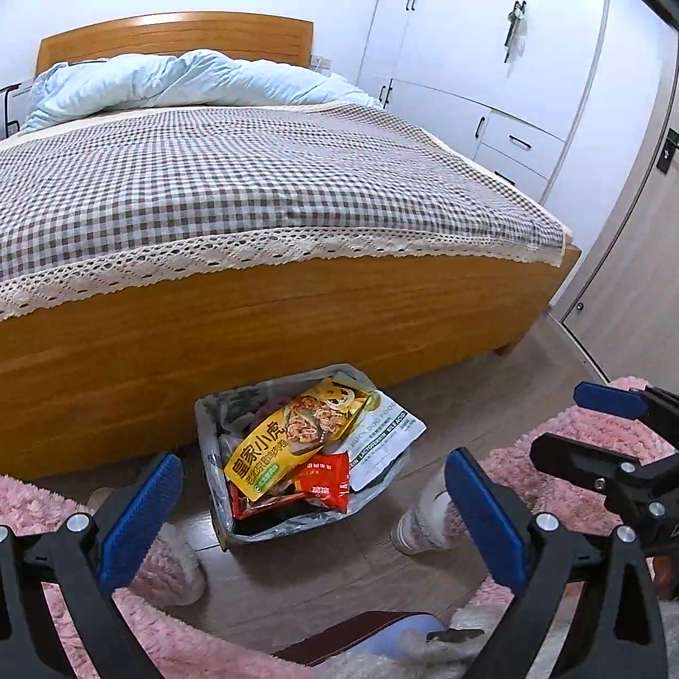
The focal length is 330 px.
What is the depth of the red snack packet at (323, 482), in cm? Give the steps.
Actual span ≈ 7.0 cm
Edge pixels: (293, 481), (348, 483)
Span in pixels = √((348 - 293)² + (483 - 481)²) = 55 px
Depth = focal length × actual span / span in pixels = 330 × 7.0 / 55 = 42.0 cm
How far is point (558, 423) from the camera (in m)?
0.31
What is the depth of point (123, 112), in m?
0.81
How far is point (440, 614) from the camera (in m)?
0.44
